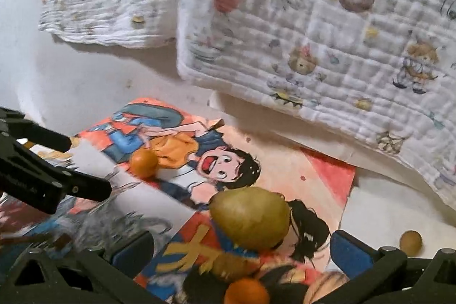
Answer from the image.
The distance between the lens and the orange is 29.8 cm.
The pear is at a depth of 22.2 cm.
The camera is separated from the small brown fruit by 24.6 cm.
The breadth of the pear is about 7.4 cm.
